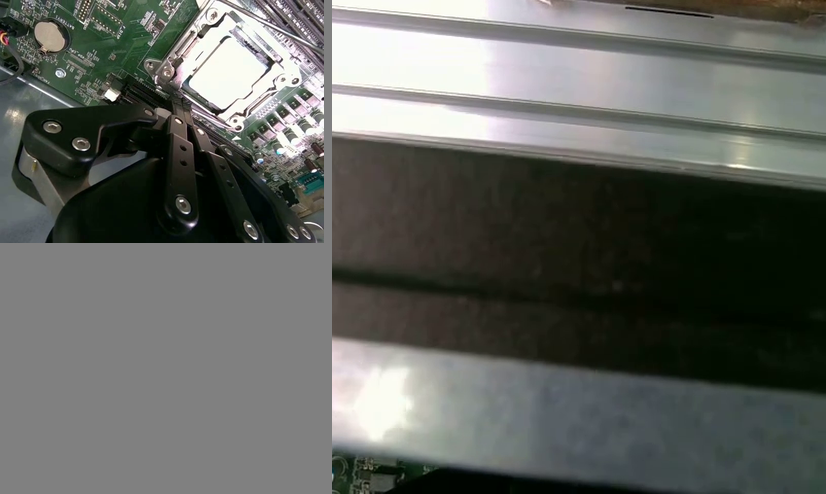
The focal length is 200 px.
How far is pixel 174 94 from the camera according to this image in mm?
156

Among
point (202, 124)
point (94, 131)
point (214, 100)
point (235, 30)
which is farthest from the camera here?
point (202, 124)

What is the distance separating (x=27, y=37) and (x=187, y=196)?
5.95 inches

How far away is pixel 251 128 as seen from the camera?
0.580 feet

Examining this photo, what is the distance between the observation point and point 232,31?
0.128m

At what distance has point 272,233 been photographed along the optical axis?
0.252 feet

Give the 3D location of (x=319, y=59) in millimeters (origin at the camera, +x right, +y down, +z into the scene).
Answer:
(111, -42, 139)

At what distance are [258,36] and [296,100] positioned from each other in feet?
0.215

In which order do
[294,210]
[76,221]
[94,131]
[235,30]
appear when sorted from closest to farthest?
[76,221]
[94,131]
[235,30]
[294,210]

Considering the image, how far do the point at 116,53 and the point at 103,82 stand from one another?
0.083 ft

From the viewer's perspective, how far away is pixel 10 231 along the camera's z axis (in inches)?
9.37

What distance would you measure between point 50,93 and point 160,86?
0.288 feet

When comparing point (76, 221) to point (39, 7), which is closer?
point (76, 221)

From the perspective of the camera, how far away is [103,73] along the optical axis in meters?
0.153

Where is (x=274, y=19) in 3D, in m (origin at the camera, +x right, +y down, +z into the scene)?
(0.071, -0.064, 0.125)

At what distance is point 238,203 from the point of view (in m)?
0.073

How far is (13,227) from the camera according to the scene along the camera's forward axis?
0.238 m

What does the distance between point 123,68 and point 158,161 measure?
88 millimetres

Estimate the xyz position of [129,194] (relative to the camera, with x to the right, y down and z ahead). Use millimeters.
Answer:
(-11, 25, 67)

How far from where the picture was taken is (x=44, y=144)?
6.6 cm

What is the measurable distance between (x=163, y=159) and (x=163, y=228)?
0.031 m

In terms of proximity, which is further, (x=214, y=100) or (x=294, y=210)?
(x=294, y=210)

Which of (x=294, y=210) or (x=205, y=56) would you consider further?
(x=294, y=210)
